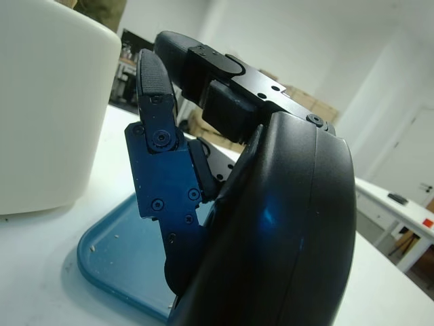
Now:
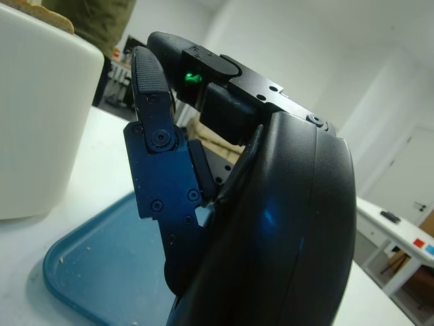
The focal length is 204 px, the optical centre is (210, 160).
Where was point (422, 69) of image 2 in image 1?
[424, 48]
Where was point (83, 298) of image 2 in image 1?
[119, 283]
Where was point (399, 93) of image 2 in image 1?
[402, 73]
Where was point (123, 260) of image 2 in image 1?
[151, 246]
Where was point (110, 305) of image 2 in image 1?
[146, 289]
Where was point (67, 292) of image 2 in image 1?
[103, 278]
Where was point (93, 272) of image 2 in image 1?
[125, 259]
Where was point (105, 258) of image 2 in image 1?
[134, 245]
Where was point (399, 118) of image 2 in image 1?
[402, 99]
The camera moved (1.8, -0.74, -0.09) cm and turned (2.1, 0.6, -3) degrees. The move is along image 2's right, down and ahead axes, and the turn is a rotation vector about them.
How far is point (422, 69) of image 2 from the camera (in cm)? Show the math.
In image 1: (424, 48)
Lens distortion: too large to triangulate
Estimated depth ≈ 289.5 cm
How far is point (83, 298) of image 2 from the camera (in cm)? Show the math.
In image 1: (119, 283)
Lens distortion: small
Without the rotation = (119, 283) rotated by (-2.1, -0.6, 3) degrees = (108, 289)
Disparity in x = 108 - 83 = 25 px
Pixels from centre = 108 - 210 = -102 px
Depth = (focal length × move right - pixels from centre × move ahead) / disparity = (204 × 1.8 - (-102) × (-0.09)) / 25 = (367.2 - 9.18) / 25 = 358.02 / 25 = 14.3 cm
